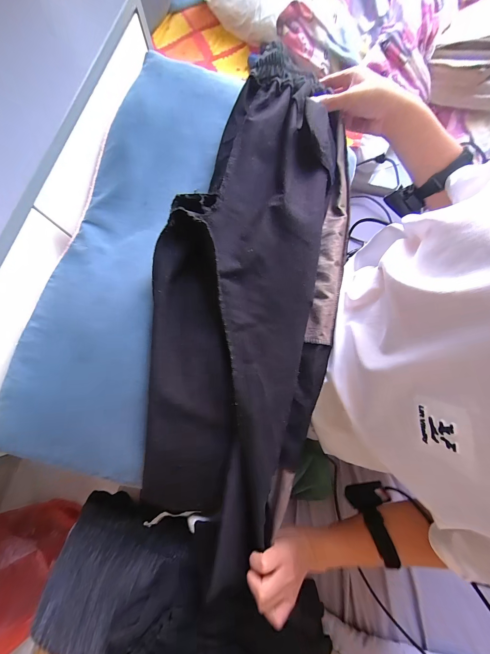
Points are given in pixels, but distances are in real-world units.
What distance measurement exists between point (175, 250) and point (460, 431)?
0.327 m

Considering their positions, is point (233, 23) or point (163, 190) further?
point (233, 23)

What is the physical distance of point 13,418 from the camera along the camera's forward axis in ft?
1.108

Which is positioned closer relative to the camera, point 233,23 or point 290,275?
point 290,275

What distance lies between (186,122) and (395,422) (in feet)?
1.710

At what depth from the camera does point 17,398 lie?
337 millimetres

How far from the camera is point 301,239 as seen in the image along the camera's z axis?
1.067ft

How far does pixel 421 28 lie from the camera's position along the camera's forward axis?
50.8 cm

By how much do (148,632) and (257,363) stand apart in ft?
1.453

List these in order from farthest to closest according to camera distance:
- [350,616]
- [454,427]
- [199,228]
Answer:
[350,616] → [199,228] → [454,427]

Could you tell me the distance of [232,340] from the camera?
308 mm

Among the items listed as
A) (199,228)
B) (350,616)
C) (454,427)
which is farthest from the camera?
(350,616)

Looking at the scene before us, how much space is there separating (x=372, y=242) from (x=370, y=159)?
1.022ft

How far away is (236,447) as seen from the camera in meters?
0.321

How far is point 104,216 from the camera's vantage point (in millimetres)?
391

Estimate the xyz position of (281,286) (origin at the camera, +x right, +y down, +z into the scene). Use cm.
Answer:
(4.9, -5.3, 32.0)

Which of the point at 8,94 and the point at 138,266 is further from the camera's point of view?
the point at 8,94

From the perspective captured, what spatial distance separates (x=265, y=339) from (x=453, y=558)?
328mm

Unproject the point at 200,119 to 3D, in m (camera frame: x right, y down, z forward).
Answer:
(-0.073, -0.343, 0.400)

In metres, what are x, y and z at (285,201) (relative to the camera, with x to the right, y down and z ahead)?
(0.053, -0.165, 0.319)

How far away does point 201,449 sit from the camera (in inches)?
12.64

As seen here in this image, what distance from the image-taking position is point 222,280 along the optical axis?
30.4 centimetres

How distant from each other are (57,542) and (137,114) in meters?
1.225
